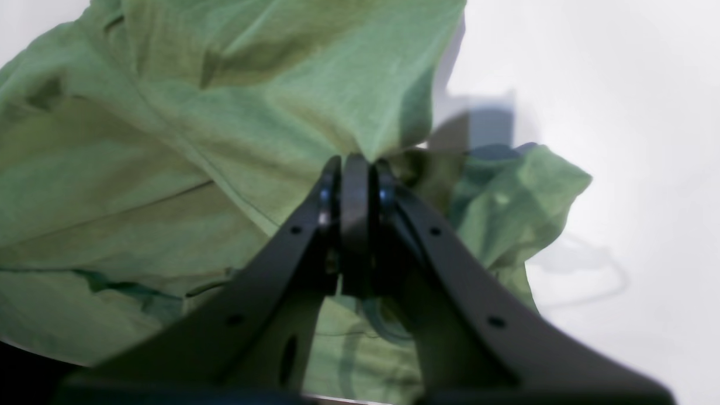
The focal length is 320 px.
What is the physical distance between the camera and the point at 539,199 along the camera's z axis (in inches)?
5.73

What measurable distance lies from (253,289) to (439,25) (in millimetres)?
131

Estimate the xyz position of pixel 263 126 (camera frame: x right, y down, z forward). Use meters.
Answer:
(-0.050, -0.039, 0.167)

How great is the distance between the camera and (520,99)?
0.153 metres

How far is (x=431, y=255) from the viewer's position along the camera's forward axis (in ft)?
0.242

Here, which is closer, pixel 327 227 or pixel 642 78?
pixel 327 227

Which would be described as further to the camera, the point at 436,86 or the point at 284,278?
the point at 436,86

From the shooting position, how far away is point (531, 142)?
0.519 feet

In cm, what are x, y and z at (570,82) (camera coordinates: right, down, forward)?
(9.7, -5.5, 14.5)

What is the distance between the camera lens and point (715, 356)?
180mm

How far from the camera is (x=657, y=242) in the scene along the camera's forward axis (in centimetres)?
16.3

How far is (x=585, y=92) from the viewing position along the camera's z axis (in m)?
0.146

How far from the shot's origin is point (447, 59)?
0.153 meters

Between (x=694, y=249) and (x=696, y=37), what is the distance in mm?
103

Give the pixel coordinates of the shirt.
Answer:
(163,141)

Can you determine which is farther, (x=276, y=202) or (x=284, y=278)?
(x=276, y=202)

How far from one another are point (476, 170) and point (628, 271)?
10.6 cm

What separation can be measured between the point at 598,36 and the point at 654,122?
0.157ft
